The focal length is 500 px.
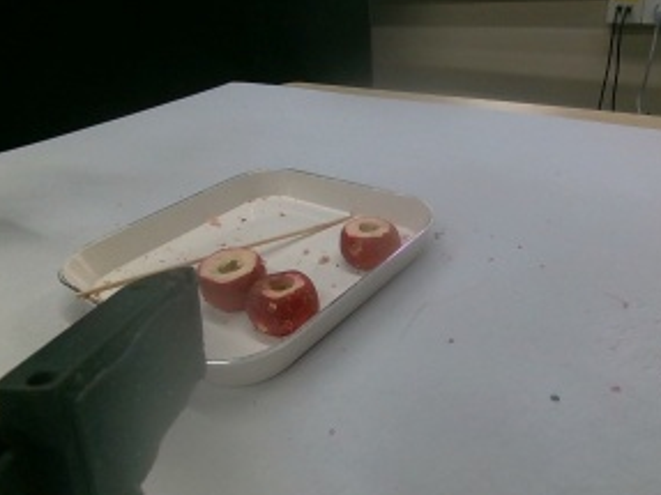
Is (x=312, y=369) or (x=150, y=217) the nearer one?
(x=312, y=369)

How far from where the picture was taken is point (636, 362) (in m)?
0.169

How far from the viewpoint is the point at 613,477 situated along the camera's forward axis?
5.32 inches

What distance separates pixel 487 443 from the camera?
0.153 metres

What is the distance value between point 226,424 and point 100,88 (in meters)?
1.004

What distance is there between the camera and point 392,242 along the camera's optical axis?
239mm

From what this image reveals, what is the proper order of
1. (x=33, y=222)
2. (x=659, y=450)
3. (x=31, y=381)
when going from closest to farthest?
(x=31, y=381) < (x=659, y=450) < (x=33, y=222)

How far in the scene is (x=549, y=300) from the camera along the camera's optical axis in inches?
8.17

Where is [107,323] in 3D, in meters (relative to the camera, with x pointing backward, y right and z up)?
(-0.069, -0.029, -0.010)

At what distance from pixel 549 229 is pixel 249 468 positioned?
0.625ft

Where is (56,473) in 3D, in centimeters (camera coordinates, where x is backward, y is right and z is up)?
(-6.0, -3.1, -2.5)

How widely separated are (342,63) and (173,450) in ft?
4.299

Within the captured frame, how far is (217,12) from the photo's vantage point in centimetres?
111.6

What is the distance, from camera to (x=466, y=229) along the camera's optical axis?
0.272 m

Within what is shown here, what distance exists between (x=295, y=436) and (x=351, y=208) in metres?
0.161

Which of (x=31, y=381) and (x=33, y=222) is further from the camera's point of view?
(x=33, y=222)

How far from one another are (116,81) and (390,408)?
1038 millimetres

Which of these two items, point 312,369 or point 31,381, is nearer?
point 31,381

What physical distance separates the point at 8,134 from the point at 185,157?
2.259ft

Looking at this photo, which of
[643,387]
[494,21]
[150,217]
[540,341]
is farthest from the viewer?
[494,21]

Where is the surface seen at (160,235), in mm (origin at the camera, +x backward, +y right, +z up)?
(-302, -97, 7)

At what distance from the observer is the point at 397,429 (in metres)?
0.164

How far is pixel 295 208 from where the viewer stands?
320 mm
